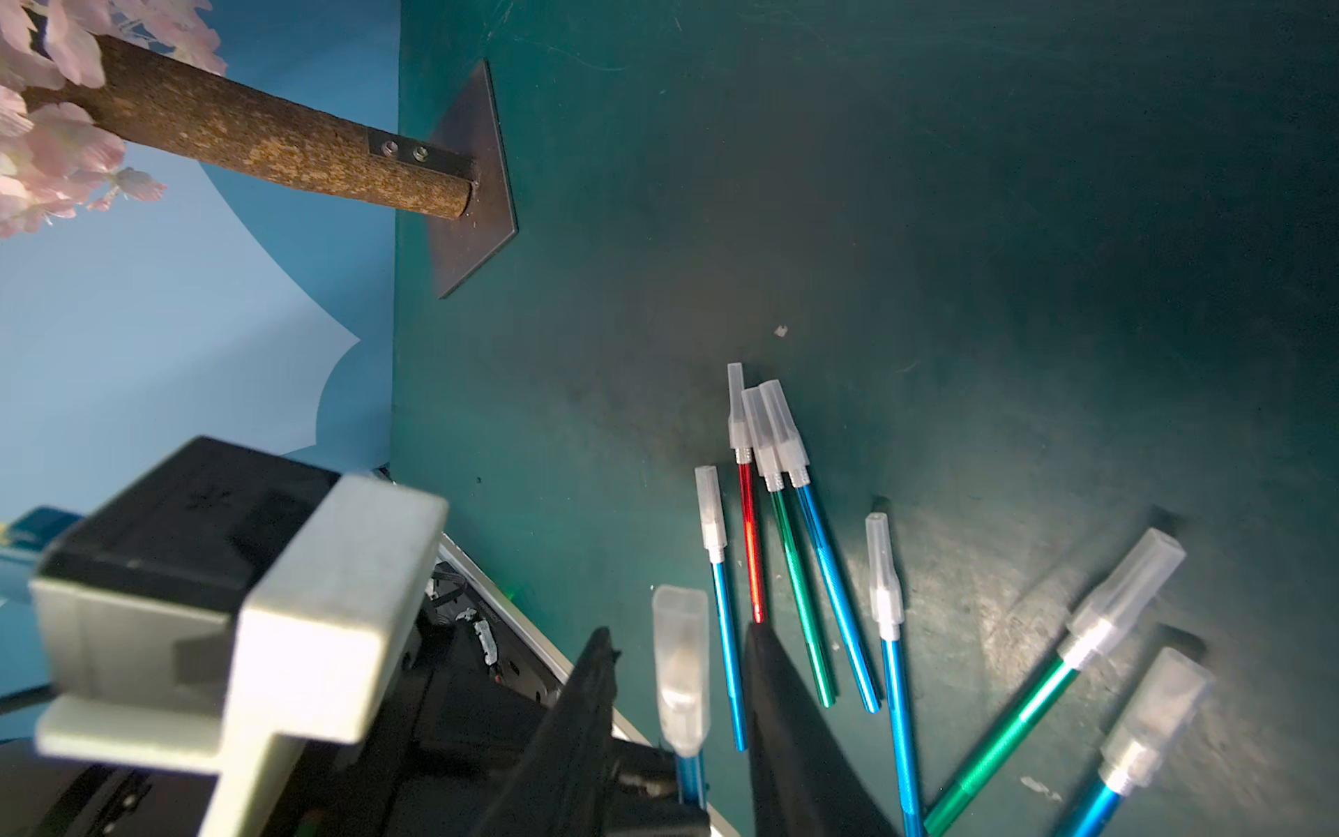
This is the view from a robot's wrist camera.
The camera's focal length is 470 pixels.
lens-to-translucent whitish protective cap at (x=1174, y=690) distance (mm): 140
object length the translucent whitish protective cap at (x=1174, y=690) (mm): 49
